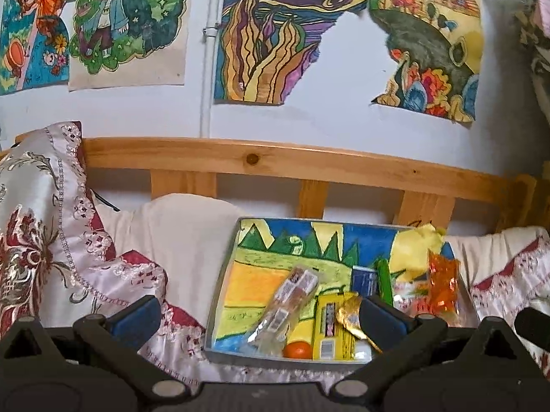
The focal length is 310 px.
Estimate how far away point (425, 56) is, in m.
0.47
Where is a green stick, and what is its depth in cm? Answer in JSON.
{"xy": [384, 280], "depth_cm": 40.2}
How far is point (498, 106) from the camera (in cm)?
48.6
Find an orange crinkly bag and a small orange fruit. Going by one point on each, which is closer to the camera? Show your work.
Orange crinkly bag: at (443, 288), depth ≈ 36.9 cm
Small orange fruit: at (297, 350), depth ≈ 32.5 cm
Comparison: 32.5 < 36.9
Answer: small orange fruit
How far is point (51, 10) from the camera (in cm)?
43.3
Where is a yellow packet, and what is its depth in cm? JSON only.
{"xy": [332, 330], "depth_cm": 35.7}
